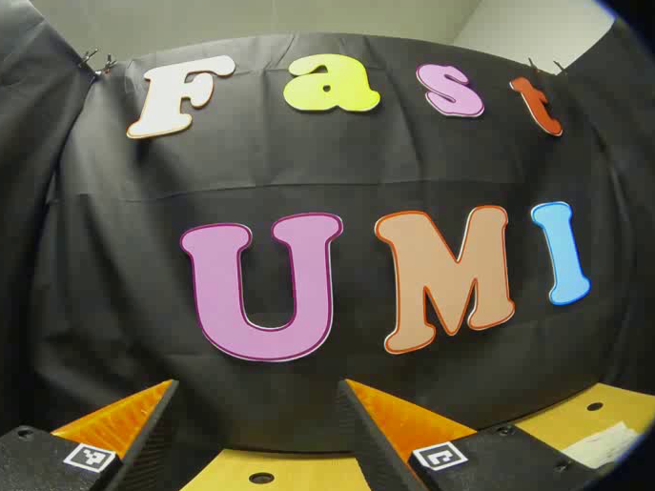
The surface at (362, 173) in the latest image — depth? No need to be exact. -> 612 mm.
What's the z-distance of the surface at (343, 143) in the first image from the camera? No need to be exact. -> 630 mm.
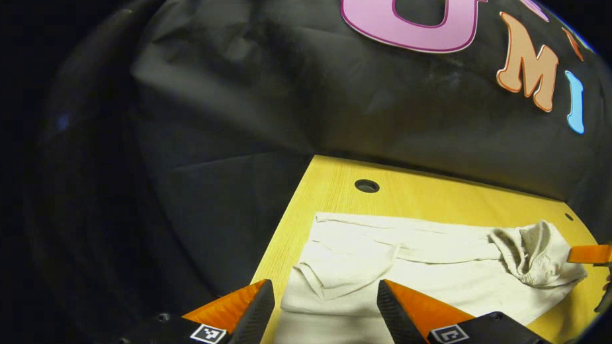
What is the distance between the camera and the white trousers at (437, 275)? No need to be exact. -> 197 mm.
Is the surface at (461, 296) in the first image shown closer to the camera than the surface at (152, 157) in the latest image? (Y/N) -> N.
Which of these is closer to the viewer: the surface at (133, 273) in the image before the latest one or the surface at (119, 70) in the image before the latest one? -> The surface at (133, 273) in the image before the latest one.
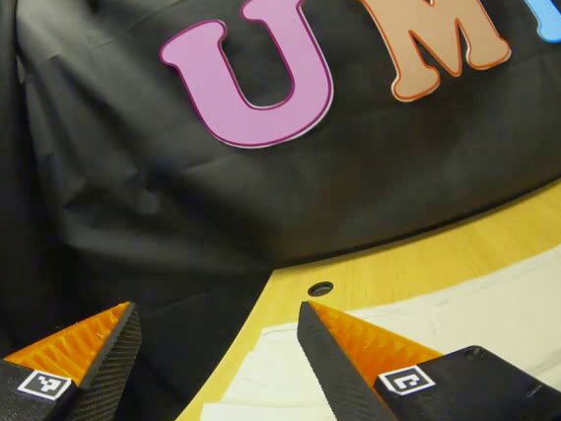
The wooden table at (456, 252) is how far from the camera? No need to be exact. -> 542 mm.
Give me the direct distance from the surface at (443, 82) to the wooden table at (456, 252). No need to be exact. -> 359 mm.
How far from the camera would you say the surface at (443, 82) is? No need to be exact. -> 492 mm.
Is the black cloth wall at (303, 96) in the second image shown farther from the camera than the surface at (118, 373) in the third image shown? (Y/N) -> Y.
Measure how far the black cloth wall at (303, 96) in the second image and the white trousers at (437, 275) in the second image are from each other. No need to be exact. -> 437 mm.
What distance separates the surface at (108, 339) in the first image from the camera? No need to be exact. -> 486 mm.
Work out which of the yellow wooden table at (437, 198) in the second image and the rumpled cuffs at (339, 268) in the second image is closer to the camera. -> The rumpled cuffs.
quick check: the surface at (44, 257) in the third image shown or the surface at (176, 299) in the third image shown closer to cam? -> The surface at (44, 257) in the third image shown.
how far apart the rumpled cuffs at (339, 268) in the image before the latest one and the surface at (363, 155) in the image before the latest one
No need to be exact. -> 363 mm.
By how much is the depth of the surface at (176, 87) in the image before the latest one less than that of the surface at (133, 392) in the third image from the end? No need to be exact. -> 126 mm.
